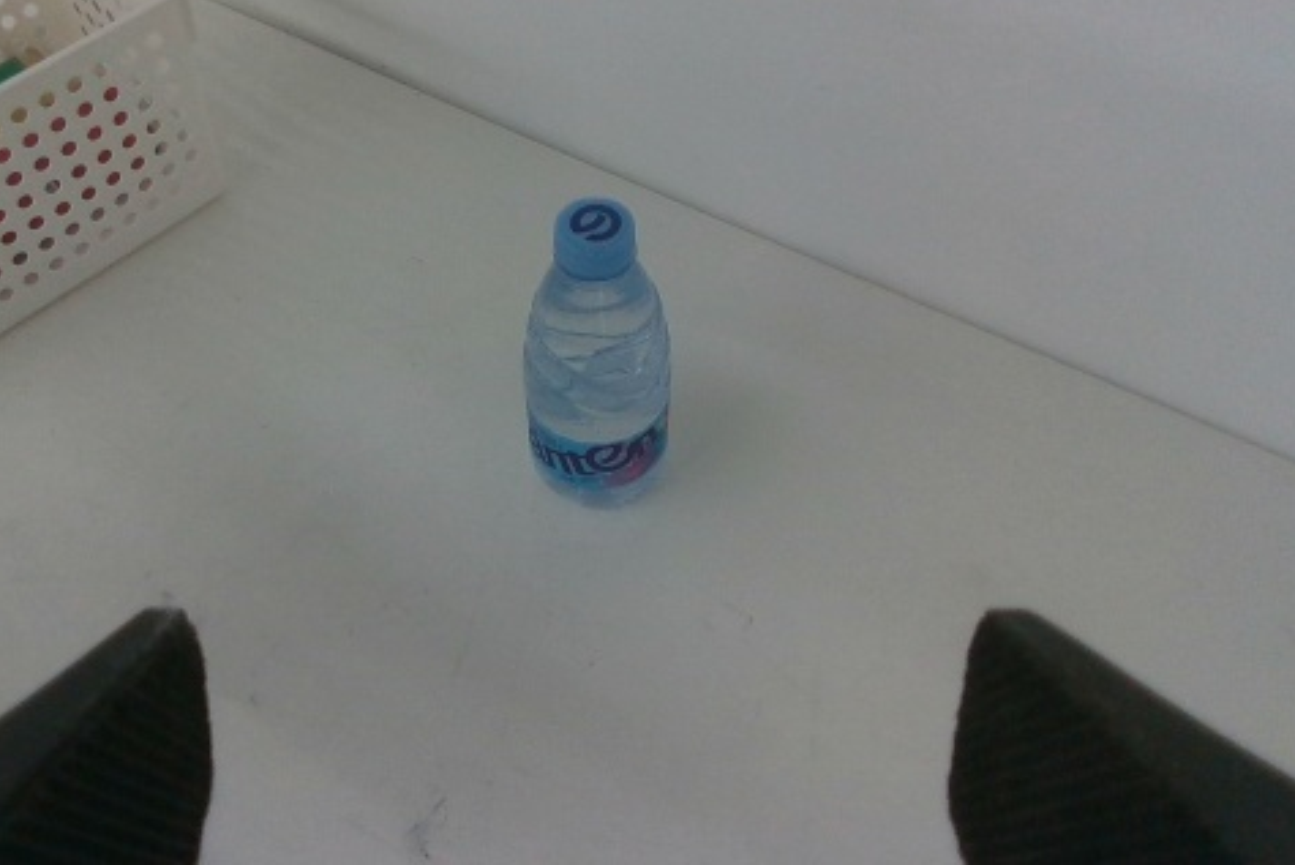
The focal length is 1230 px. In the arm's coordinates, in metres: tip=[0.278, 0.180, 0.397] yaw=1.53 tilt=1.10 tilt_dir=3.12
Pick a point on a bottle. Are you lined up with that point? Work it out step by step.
Bottle: at (595, 353)
Where the gripper would land if it went straight down: below the picture
Gap right in the picture: about 0.015 m
Gap up in the picture: about 0.290 m
Picture right, in the arm's axes = (cos(yaw), sin(yaw)) = (cos(1.53), sin(1.53)) = (0.041, 0.999)
Picture up, in the arm's axes = (-sin(yaw), cos(yaw)) = (-0.999, 0.041)
Move = gap right * picture right + gap up * picture up = 0.015 * (0.041, 0.999) + 0.290 * (-0.999, 0.041) = (-0.289, 0.027) m
Target = tip + move = (0.278, 0.180) + (-0.289, 0.027) = (-0.011, 0.207) m
Length of the move = sqrt((-0.289)^2 + 0.027^2) = 0.290 m
Lined up (within 0.02 m)? 0.290 >= 0.02, so no
